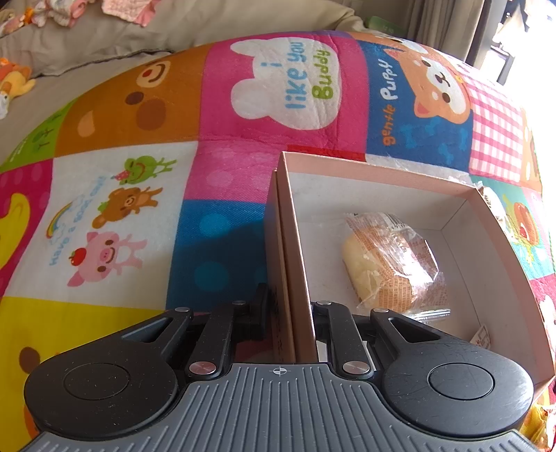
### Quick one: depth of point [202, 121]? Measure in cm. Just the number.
25.7

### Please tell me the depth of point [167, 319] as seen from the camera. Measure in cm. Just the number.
8.1

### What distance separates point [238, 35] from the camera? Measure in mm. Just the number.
670

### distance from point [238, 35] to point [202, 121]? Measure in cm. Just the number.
66.8

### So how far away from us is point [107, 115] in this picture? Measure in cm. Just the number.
22.8

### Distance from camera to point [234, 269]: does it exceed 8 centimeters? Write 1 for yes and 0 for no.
1

